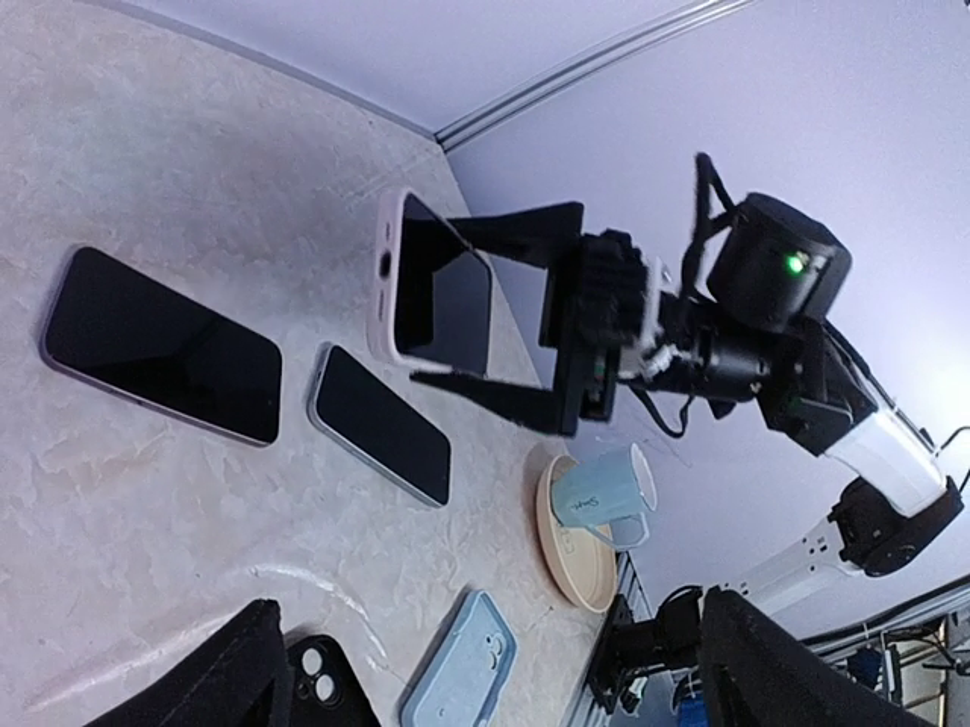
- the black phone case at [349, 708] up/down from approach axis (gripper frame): 204 mm down
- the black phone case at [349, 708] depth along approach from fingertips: 83 mm
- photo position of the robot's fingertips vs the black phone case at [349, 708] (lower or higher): higher
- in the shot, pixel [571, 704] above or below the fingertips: below
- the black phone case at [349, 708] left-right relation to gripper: left
